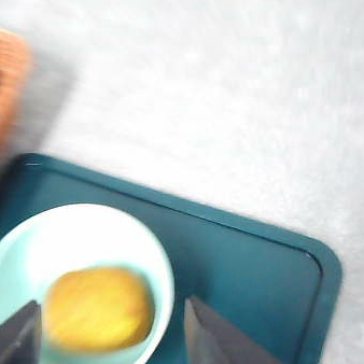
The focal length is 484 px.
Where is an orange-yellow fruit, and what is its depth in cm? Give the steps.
Location: (97, 309)
Edge pixels: (98, 267), (98, 353)
Apparent size = 353 − 267 = 86 px
Physical size ≈ 5.3 cm
Distance from the camera = focal length × physical size ÷ apparent size = 484 × 5.3 ÷ 86 = 29.8 cm
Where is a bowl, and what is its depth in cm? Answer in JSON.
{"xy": [17, 287], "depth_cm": 32.7}
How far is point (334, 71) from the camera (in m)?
0.394
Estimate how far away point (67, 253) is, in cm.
34.4
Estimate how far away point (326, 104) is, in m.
0.382
